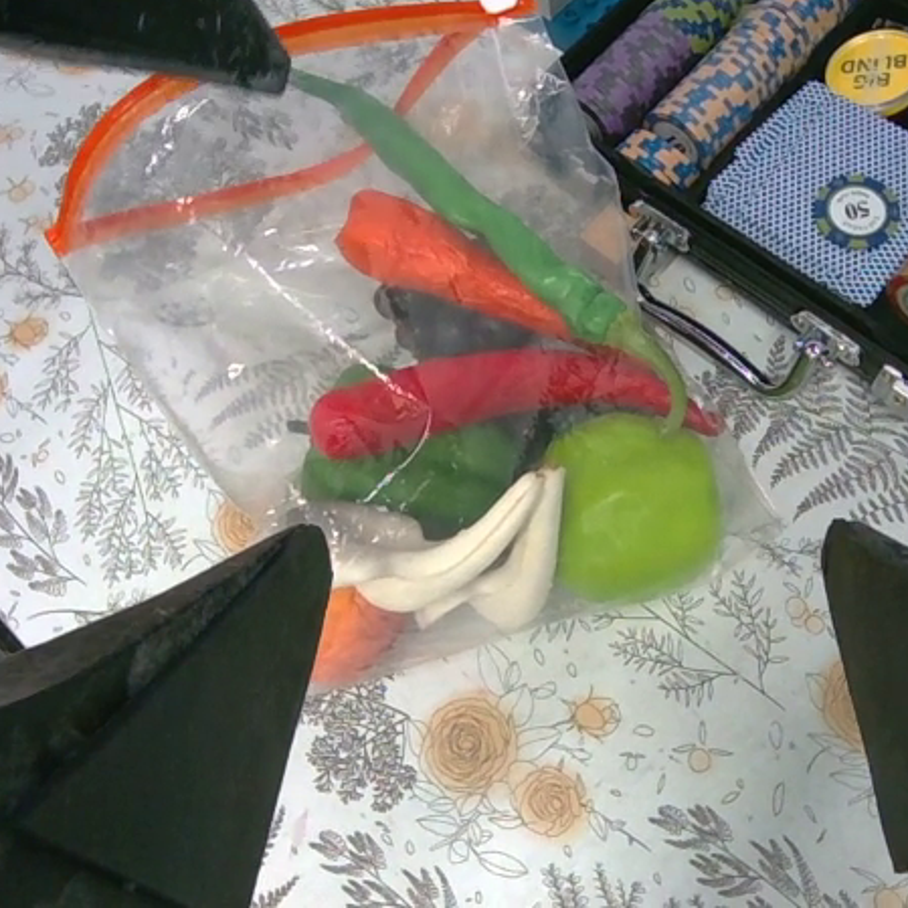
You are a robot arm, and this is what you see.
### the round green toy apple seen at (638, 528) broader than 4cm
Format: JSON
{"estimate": true}

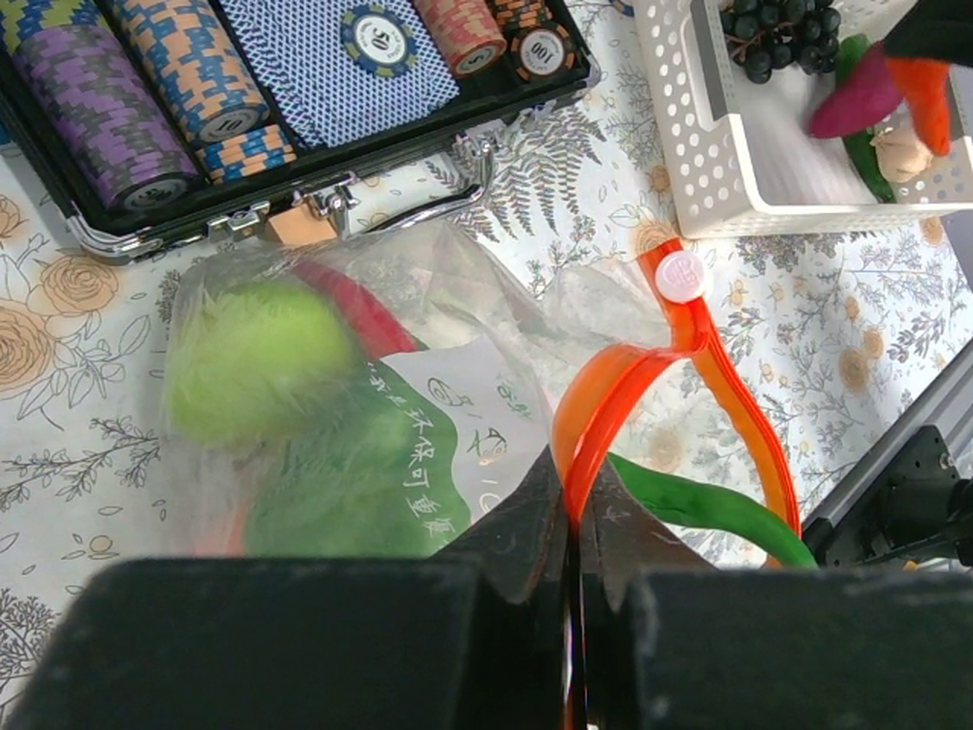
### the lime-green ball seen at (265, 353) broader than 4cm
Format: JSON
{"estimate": true}

